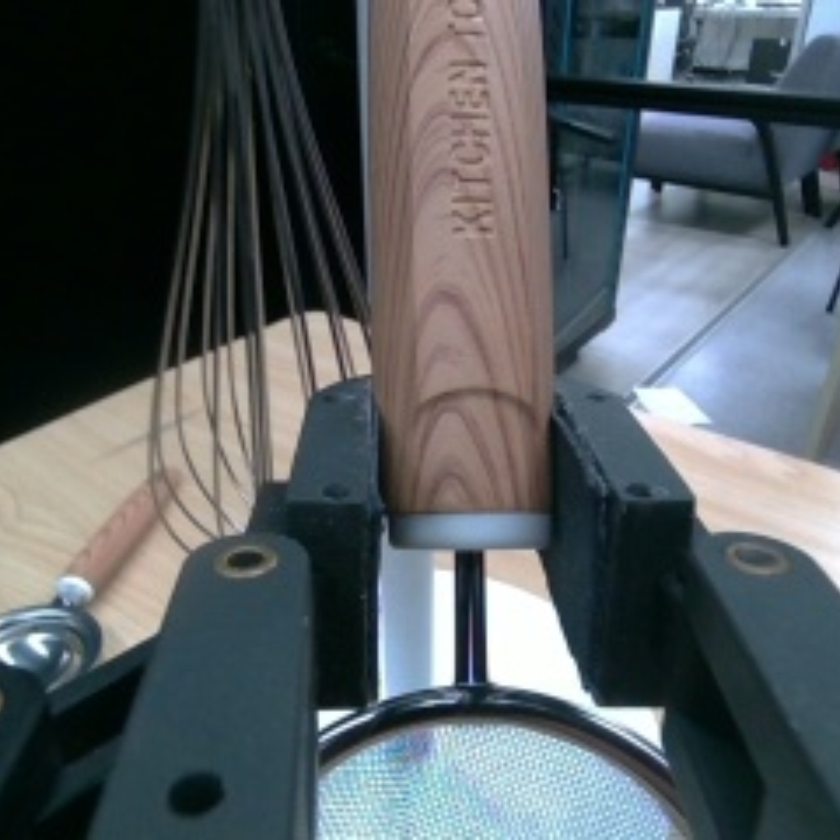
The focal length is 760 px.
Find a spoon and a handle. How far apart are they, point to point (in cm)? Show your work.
Spoon: pixel (43, 638), depth: about 36.2 cm
Handle: pixel (460, 190), depth: about 9.6 cm
Difference in the image plane: about 22.7 cm
Depth difference = 36.2 - 9.6 = 26.6 cm
Total distance = sqrt(difference in the image plane^2 + depth difference^2) = sqrt(22.7^2 + 26.6^2) = 35.0 cm
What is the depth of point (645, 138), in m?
2.933
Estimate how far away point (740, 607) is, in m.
0.066
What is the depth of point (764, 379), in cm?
199.0
